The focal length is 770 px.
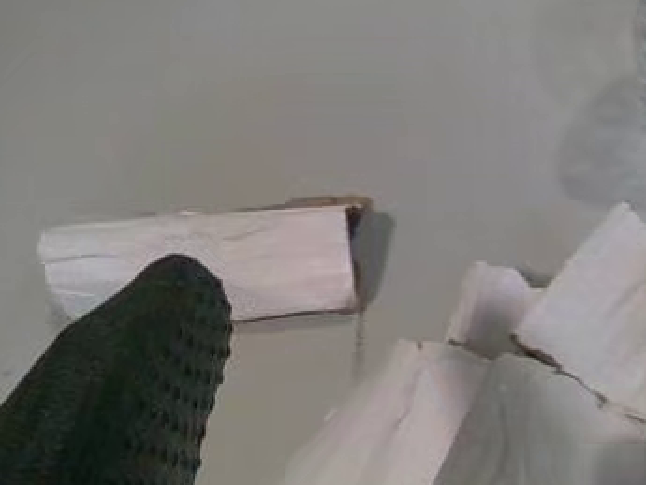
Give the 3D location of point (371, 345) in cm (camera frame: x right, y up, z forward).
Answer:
(1.3, -2.6, 19.3)

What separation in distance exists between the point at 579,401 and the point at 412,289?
0.067m

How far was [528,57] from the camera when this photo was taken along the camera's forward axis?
9.19 inches

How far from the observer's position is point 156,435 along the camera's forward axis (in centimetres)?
7.7

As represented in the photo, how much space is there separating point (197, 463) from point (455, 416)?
0.237 feet

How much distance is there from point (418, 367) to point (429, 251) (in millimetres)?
46

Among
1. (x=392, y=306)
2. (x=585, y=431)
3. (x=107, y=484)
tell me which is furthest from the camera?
(x=392, y=306)

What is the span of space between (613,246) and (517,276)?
30mm

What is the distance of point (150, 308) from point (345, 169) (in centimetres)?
15.9

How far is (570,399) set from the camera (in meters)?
0.138

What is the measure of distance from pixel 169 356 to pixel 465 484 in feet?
0.257

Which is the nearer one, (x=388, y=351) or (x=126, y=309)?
(x=126, y=309)

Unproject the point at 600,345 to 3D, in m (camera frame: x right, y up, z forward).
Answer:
(0.053, -0.020, 0.142)

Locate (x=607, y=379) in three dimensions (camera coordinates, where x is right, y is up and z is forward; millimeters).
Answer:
(54, -26, 139)

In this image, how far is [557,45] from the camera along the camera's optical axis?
0.231 m

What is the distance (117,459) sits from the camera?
2.76 inches

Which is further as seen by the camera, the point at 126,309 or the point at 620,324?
the point at 620,324

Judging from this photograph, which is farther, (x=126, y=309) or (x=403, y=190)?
(x=403, y=190)

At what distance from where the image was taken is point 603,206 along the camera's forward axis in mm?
185

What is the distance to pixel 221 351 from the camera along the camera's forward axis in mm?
101

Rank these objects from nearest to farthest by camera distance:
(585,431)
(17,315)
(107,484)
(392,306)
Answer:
1. (107,484)
2. (585,431)
3. (392,306)
4. (17,315)

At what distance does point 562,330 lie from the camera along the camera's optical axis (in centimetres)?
14.6

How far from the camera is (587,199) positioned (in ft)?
0.621
